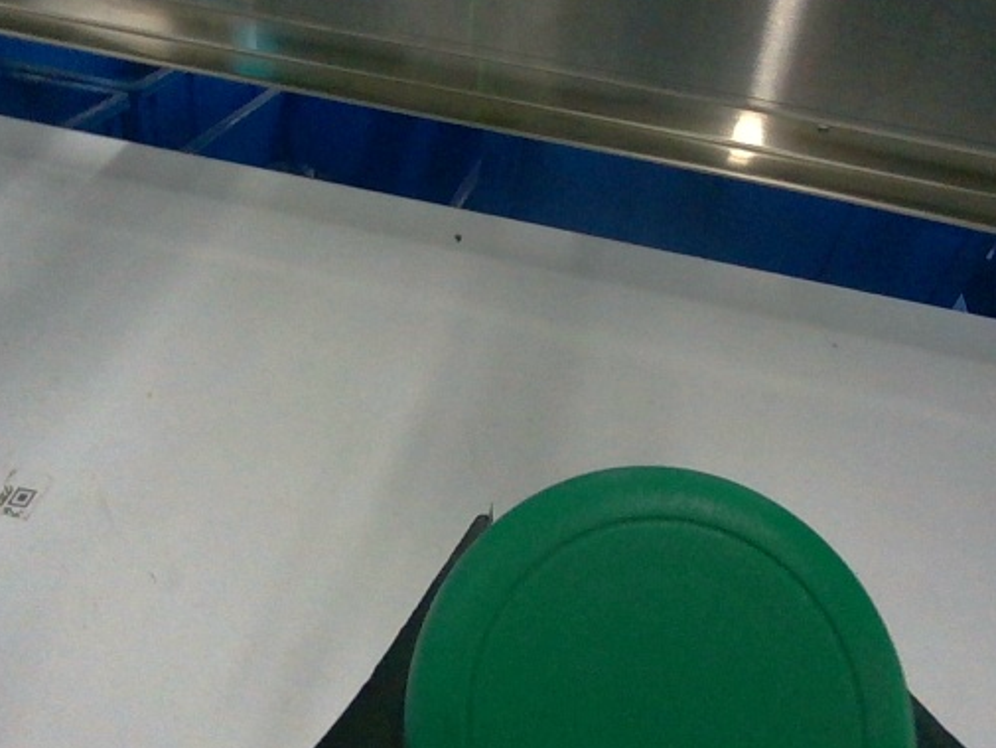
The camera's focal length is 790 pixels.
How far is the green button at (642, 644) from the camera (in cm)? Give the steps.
Physical size ≈ 4.0 cm
Opposite edges: (417, 644), (892, 644)
Size in pixels = 892 - 417 = 475 px
Distance = focal length · physical size / size in pixels = 790 · 4.0 / 475 = 6.7 cm
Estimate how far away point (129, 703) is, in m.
0.26
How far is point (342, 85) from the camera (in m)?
0.36
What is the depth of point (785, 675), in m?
0.06
